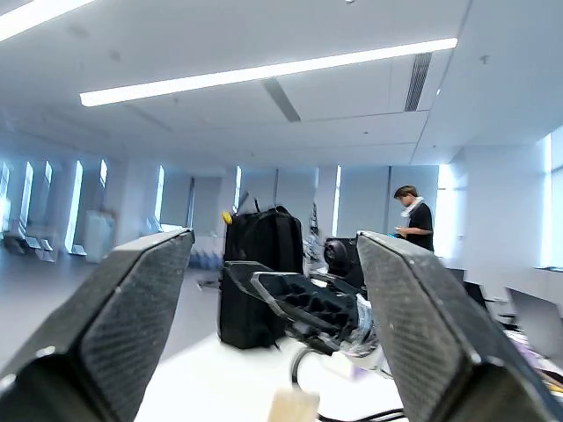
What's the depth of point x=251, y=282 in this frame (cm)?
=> About 22.5 cm.
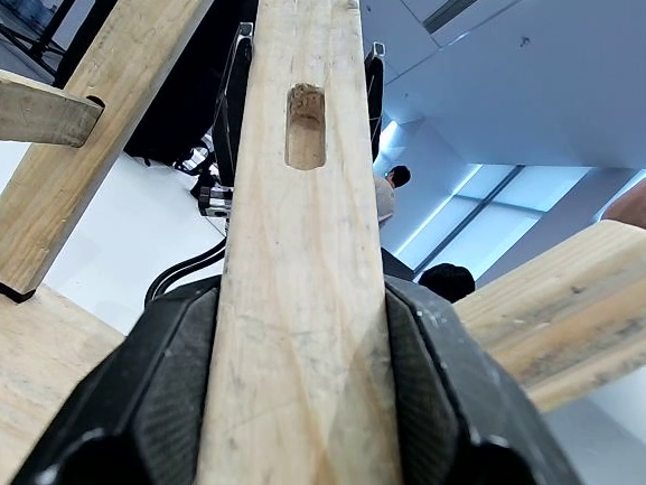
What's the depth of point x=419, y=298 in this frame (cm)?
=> About 7.6 cm.
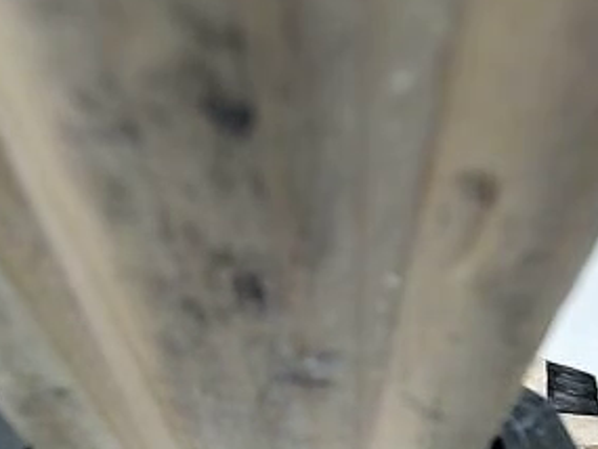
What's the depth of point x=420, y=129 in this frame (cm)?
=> About 3.9 cm.
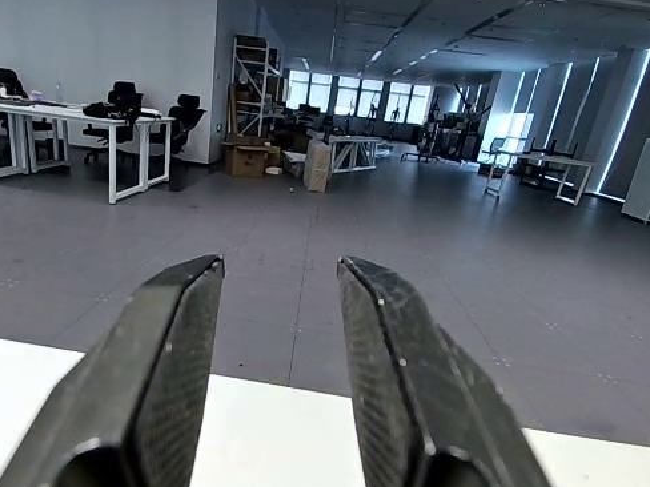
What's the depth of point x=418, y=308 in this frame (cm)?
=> About 7.0 cm.
